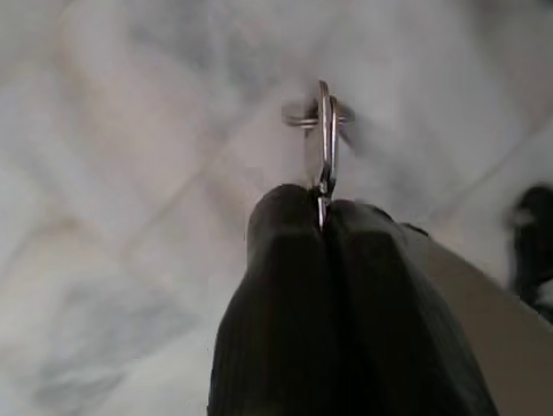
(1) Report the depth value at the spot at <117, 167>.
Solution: 64.8 cm
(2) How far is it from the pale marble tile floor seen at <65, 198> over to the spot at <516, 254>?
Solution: 64.5 cm
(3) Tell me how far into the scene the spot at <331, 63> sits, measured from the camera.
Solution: 62.4 cm
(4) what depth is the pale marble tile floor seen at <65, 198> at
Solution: 65.6 cm
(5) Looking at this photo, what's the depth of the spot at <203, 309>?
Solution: 67.7 cm
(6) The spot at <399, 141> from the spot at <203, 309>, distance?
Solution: 36.6 cm
